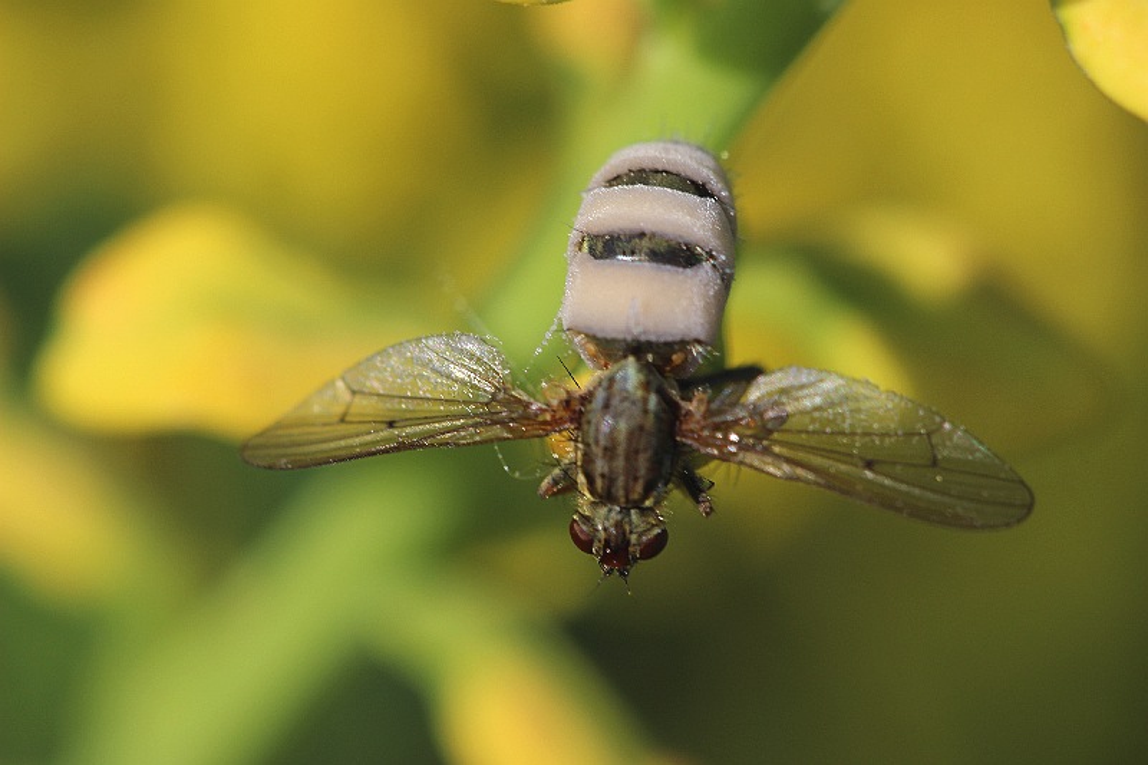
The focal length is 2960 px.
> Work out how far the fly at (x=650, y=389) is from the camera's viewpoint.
Roughly 6.1 centimeters.
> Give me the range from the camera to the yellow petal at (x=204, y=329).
Roughly 6.4 centimeters.
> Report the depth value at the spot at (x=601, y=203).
Roughly 5.7 centimeters.
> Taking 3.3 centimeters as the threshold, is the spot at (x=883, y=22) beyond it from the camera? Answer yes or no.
Yes.
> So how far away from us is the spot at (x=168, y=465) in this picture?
Roughly 7.7 centimeters.
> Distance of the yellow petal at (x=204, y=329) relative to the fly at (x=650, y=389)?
Roughly 1.0 centimeters.
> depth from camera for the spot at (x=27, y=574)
Roughly 7.4 centimeters.
